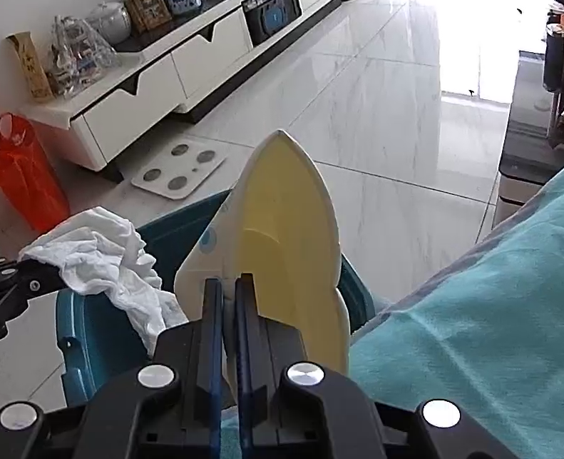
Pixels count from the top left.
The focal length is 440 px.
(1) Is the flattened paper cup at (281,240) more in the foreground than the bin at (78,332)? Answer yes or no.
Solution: yes
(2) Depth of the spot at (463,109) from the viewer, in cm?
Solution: 150.1 cm
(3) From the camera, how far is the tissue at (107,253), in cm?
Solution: 22.8 cm
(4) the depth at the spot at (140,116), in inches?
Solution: 61.0 in
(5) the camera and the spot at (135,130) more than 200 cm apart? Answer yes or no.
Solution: no
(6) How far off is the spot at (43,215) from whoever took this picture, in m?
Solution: 1.385 m
